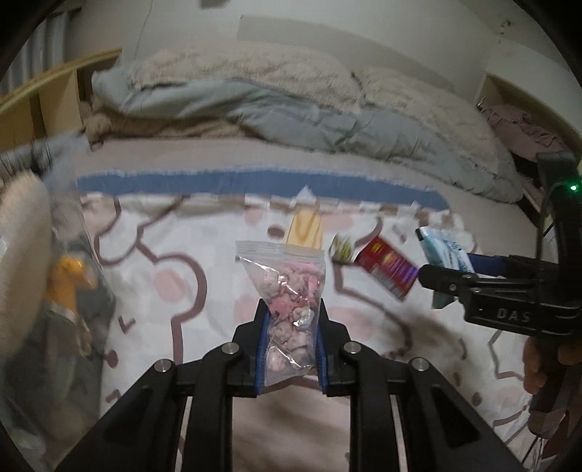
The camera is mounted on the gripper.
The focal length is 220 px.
Between the patterned blanket located at (182,261) and the small zip bag located at (287,301), the greater distance from the camera belongs to the patterned blanket.
Pixel (177,151) appears at a camera distance of 17.7 inches.
The distance between the lens and pixel (467,331) is 9.6 inches.
The z-distance from the camera to pixel (319,122) is 19.9 inches.
Measured from the camera, pixel (371,280) is 11.4 inches away.
